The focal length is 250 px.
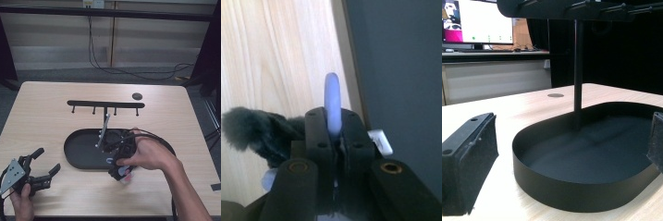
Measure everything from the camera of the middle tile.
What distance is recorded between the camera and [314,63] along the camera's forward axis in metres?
0.21

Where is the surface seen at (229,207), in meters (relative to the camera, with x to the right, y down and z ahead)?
(-0.025, 0.024, 0.058)

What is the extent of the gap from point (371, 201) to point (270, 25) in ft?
0.58

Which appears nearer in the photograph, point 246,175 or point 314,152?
point 314,152

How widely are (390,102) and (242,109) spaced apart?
0.428ft

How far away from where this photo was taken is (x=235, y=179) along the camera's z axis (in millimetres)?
220

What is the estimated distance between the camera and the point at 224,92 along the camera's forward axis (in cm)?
21.0

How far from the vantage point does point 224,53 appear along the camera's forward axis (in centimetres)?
20.7

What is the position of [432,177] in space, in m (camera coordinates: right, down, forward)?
(0.090, 0.060, 0.230)

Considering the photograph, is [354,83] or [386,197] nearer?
[386,197]

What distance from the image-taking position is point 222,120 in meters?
0.20

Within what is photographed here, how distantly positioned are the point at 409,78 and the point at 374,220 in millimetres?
166

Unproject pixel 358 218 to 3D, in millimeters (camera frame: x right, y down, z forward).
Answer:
(9, 36, 82)

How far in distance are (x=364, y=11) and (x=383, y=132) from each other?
0.341ft

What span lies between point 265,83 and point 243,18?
0.06 meters

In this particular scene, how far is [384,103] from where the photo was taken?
220 mm

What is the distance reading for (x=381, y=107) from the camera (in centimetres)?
22.0

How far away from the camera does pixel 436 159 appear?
0.749 ft

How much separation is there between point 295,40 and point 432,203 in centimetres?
18.0

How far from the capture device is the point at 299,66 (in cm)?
21.2
